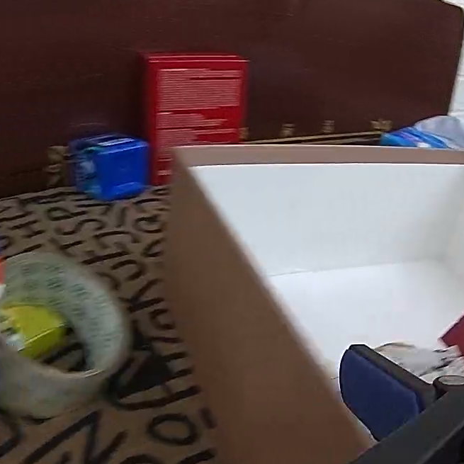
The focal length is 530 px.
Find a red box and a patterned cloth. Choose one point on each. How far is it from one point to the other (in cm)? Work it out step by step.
Red box: at (195, 95), depth: about 52.3 cm
Patterned cloth: at (147, 437), depth: about 28.4 cm
Difference in the image plane: about 25.4 cm
Depth difference = 52.3 - 28.4 = 23.9 cm
Straight-line distance = sqrt(difference in the image plane^2 + depth difference^2) = sqrt(25.4^2 + 23.9^2) = 34.9 cm
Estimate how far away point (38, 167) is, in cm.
53.2
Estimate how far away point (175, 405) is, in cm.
30.6
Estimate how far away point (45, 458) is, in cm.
26.4
